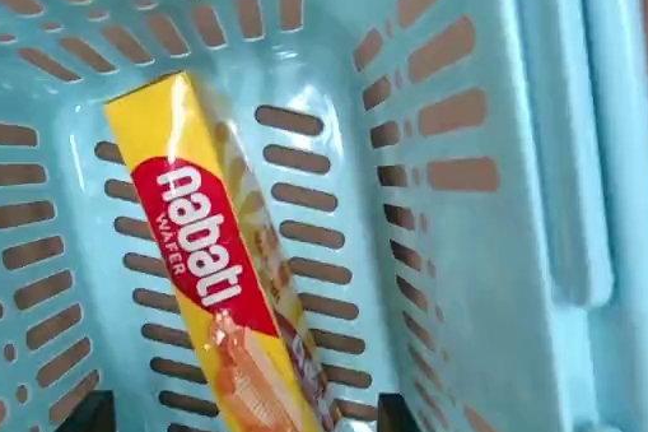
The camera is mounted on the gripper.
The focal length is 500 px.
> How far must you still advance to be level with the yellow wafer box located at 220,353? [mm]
42 mm
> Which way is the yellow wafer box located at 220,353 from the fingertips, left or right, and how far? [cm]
1.4 cm left
